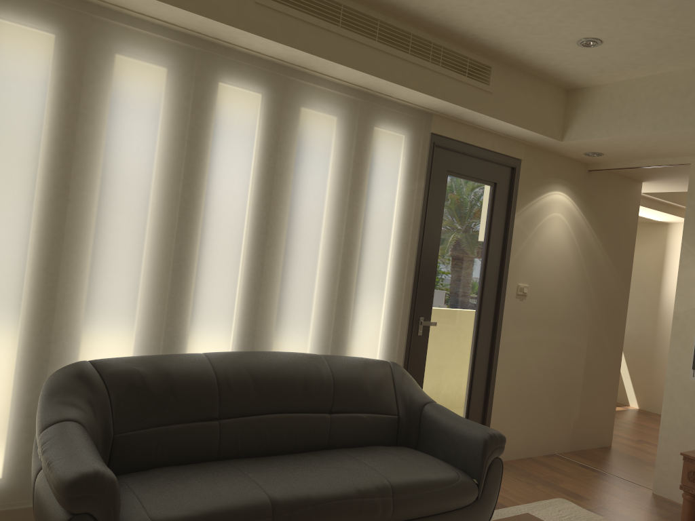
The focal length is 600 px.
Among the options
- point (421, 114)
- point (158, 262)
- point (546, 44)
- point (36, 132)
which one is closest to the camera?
point (36, 132)

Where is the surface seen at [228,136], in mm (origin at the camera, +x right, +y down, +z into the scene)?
(-670, -697, 3388)

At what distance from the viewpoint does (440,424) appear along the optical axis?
355 centimetres

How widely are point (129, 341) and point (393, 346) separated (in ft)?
5.90

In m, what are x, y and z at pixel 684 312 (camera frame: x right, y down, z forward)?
(2.55, 0.39, 4.55)

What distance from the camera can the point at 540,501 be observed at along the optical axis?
4.13 meters

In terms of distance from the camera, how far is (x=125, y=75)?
3.05m

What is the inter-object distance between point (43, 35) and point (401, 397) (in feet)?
9.03

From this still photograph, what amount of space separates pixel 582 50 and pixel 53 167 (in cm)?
320

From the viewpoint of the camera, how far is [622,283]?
5.81m

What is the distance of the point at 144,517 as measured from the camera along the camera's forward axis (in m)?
2.28

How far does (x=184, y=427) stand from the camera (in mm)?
2892

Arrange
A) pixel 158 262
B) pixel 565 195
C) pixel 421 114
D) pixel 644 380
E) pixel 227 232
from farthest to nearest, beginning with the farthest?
pixel 644 380, pixel 565 195, pixel 421 114, pixel 227 232, pixel 158 262

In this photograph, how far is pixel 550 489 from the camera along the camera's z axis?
174 inches

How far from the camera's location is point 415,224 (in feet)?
13.9

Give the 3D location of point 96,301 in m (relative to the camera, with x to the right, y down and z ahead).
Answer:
(-1.27, 0.21, 3.04)

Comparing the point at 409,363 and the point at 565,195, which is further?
the point at 565,195

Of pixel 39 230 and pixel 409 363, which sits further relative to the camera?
pixel 409 363

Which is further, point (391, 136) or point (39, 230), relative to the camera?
point (391, 136)

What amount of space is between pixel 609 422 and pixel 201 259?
14.7 feet

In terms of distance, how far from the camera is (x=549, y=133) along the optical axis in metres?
4.56

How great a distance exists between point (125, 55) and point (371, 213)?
69.2 inches

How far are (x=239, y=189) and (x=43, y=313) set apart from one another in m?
1.21
